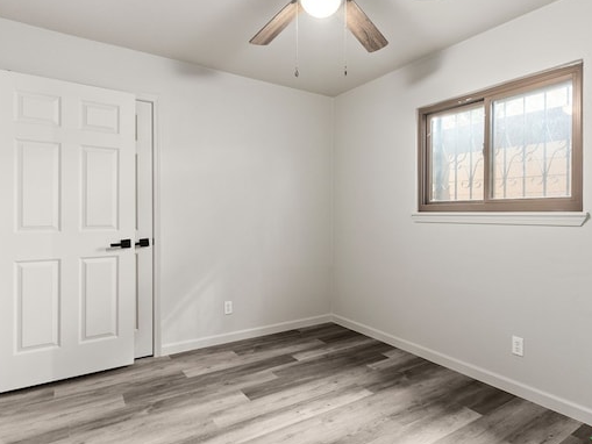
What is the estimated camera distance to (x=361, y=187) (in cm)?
389

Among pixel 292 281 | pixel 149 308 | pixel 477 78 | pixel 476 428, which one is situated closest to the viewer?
pixel 476 428

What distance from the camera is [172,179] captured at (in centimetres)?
338

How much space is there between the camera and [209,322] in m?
3.61

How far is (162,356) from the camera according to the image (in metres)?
3.35

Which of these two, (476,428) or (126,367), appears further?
(126,367)

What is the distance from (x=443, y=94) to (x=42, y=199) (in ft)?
9.93

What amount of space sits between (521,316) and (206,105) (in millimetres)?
3015

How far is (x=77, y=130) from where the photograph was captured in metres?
2.90

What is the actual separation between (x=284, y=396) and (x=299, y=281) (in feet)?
5.31

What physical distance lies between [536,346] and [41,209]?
341 cm

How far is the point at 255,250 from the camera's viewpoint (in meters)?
3.85

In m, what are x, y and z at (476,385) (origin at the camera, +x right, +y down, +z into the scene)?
(1.26, 1.14, 2.69)

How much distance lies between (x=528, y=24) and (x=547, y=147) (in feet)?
2.61

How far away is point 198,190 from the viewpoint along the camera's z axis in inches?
138

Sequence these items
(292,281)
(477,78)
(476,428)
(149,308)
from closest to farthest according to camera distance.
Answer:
(476,428) → (477,78) → (149,308) → (292,281)

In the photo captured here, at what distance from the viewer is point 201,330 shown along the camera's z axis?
3.56 meters

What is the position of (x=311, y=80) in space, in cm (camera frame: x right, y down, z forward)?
(15, -138, 377)

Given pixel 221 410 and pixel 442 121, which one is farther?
pixel 442 121

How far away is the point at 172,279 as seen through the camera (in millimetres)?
3408

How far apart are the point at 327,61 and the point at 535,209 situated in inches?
78.3

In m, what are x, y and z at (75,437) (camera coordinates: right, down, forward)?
(-1.18, 1.15, 2.19)

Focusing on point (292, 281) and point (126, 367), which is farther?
point (292, 281)
